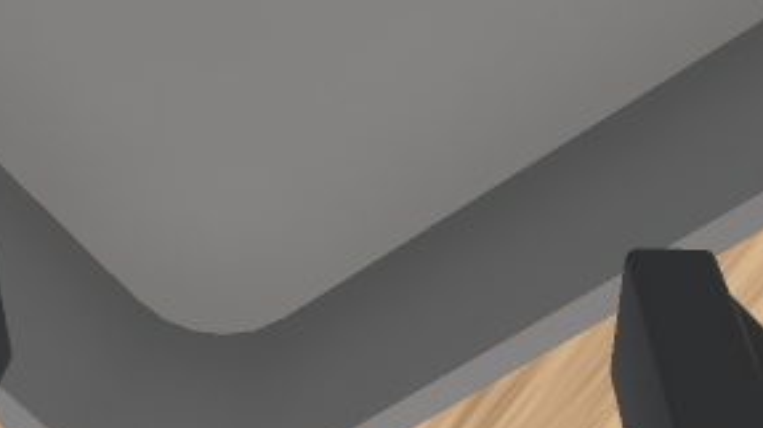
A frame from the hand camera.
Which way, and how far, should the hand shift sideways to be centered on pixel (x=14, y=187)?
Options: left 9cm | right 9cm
left 9cm

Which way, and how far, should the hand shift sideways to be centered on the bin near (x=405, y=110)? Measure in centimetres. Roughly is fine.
Right 1cm.

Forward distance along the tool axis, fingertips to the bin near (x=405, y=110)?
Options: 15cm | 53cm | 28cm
15cm

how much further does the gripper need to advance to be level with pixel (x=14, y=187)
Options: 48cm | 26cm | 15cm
15cm

